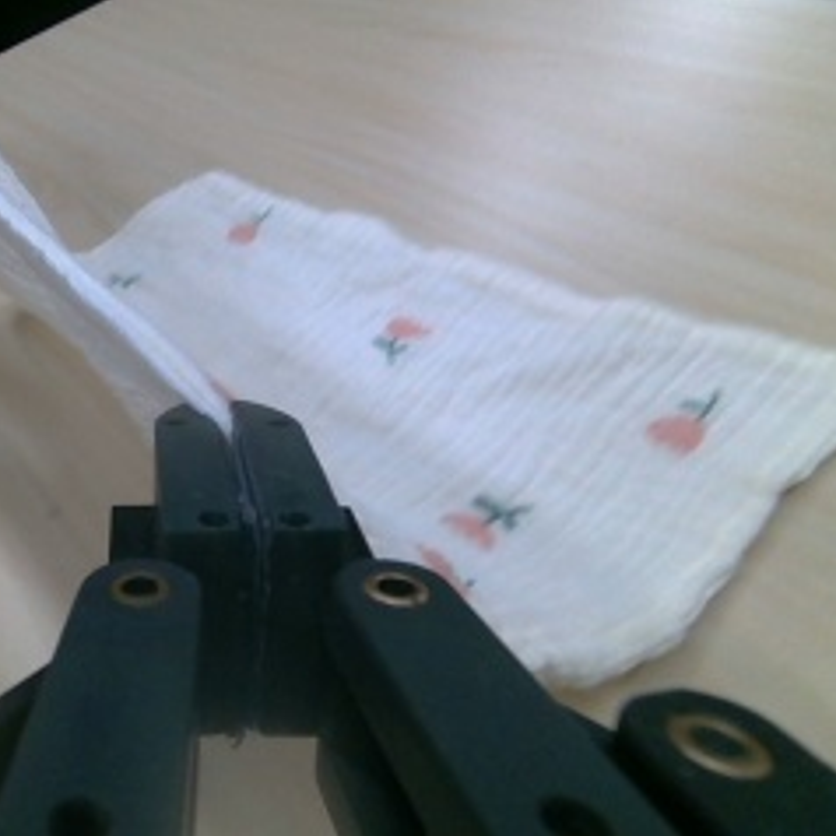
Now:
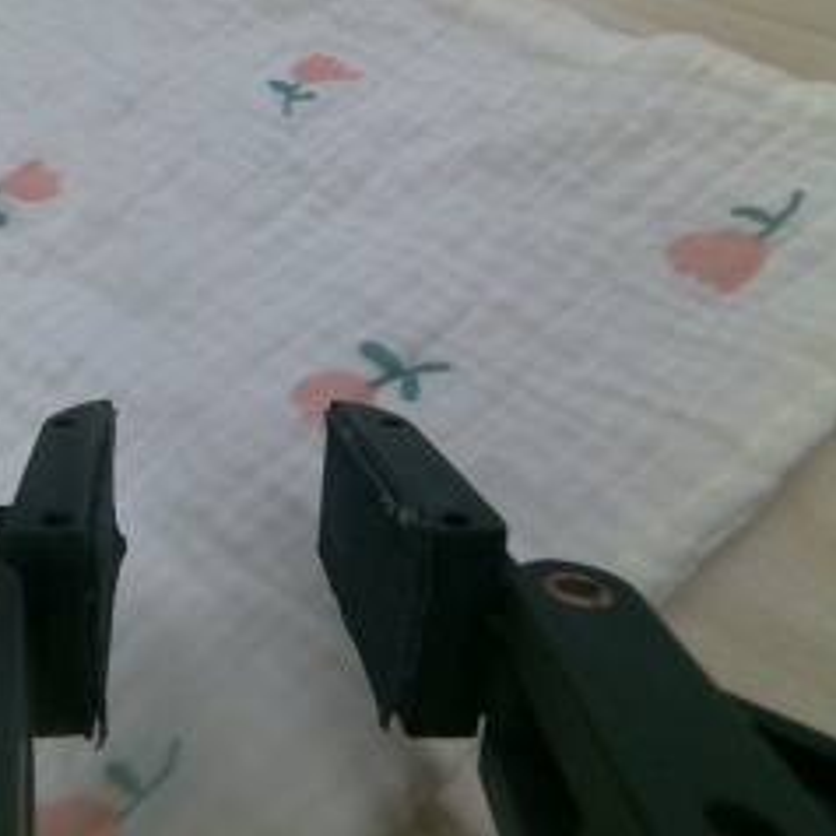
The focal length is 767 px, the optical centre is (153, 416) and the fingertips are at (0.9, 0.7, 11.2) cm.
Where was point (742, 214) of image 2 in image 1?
[686, 405]
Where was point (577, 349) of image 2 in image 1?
[607, 492]
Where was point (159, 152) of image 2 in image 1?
[310, 391]
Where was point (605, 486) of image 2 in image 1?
[640, 568]
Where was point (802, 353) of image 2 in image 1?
[737, 485]
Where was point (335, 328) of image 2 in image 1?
[455, 489]
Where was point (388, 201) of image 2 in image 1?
[468, 410]
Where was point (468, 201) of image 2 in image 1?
[519, 407]
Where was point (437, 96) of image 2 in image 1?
[484, 341]
